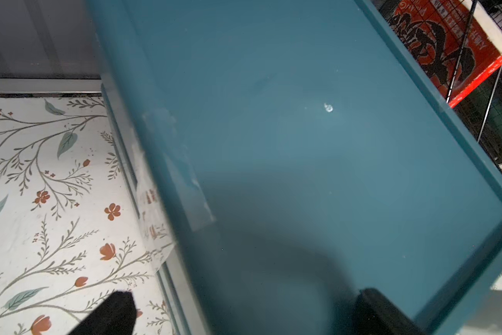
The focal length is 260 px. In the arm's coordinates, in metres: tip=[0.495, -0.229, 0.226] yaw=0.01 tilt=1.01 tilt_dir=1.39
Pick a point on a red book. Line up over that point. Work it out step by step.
Red book: pixel (430, 16)
Going straight down, the gripper lands at: (240, 302)
Error right in the image ≈ 0.241 m
Error up in the image ≈ 0.282 m
Image right, in the arm's axes = (cos(yaw), sin(yaw)) = (cos(0.01), sin(0.01)) = (1.000, 0.010)
Image up, in the arm's axes = (-sin(yaw), cos(yaw)) = (-0.010, 1.000)
Move = error right · image right + error up · image up = 0.241 · (1.000, 0.010) + 0.282 · (-0.010, 1.000) = (0.238, 0.284) m
Goal = tip + move = (0.495, -0.229) + (0.238, 0.284) = (0.733, 0.055) m
Length of the move = √(0.238² + 0.284²) = 0.371 m
Lined up before moving (within 0.02 m)? 0.371 ≥ 0.02, so no
